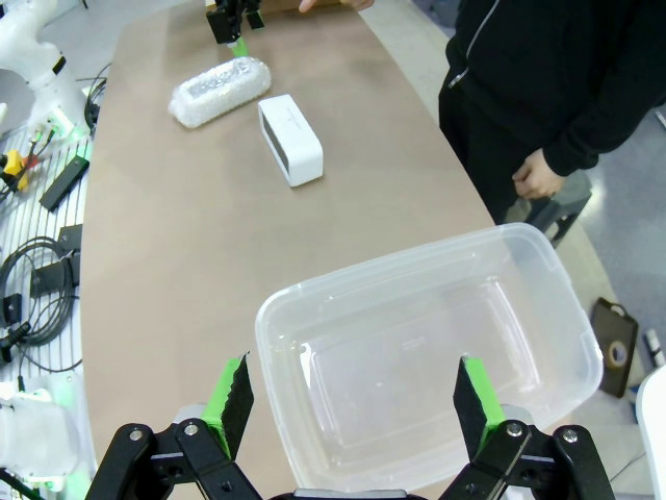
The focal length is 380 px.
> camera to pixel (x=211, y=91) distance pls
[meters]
Maybe 0.551 m.
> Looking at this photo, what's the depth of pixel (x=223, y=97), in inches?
It's roughly 22.0 in from the lens.
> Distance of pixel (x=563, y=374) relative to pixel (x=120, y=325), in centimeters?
They're about 55.5 cm apart.
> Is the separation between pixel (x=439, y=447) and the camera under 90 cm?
Yes.
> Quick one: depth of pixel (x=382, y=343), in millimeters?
About 428 mm.
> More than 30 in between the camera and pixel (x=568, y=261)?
Yes.
